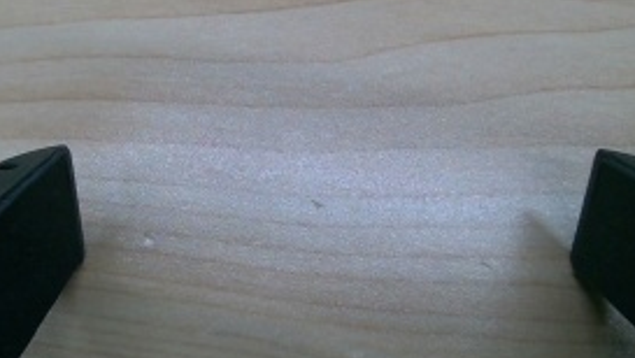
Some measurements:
1. Depth to the spot at column 345, row 338, please. (in m)
0.090 m
2. Say the depth of the spot at column 303, row 233. (in m)
0.097 m
3. Camera distance of the spot at column 73, row 29, in m?
0.111 m
4. From the camera, how far is the spot at column 415, row 338, in m?
0.091 m
5. Compute the depth of the spot at column 166, row 240 in camera coordinates. (in m)
0.094 m
6. distance from the spot at column 73, row 29 to the spot at column 173, row 38, in m?
0.024 m
